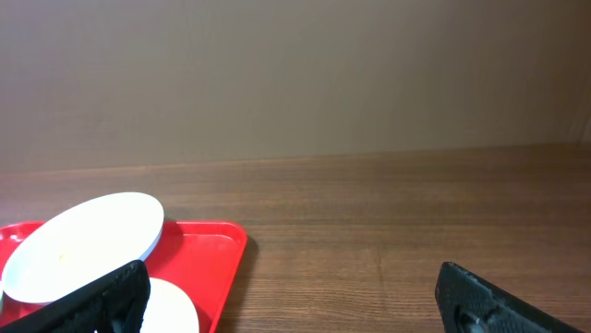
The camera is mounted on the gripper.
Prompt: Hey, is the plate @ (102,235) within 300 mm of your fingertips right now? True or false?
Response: false

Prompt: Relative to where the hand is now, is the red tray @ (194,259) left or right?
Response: left

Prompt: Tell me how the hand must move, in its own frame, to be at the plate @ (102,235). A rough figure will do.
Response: left 270 mm, down 192 mm and forward 265 mm

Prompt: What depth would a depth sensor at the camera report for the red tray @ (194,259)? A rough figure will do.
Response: around 372 mm

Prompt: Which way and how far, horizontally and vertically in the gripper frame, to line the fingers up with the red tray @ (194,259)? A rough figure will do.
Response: left 124 mm and down 190 mm

